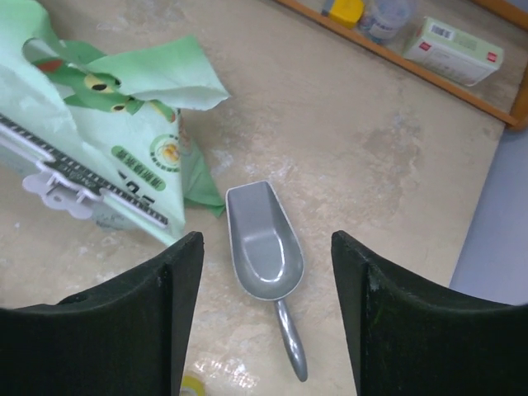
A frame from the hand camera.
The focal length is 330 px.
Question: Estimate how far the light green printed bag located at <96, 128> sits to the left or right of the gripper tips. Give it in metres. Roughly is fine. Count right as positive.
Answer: -0.15

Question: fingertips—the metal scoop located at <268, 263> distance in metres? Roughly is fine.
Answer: 0.27

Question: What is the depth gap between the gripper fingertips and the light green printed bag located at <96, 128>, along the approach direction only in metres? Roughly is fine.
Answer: 0.14

